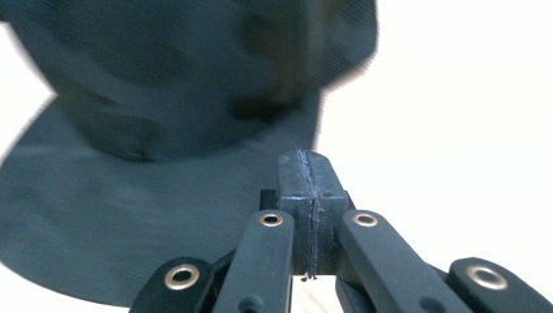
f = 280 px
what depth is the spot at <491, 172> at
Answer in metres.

Around 0.133m.

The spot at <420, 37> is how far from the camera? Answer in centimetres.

That's 19.3cm.

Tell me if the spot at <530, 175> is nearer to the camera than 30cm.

yes

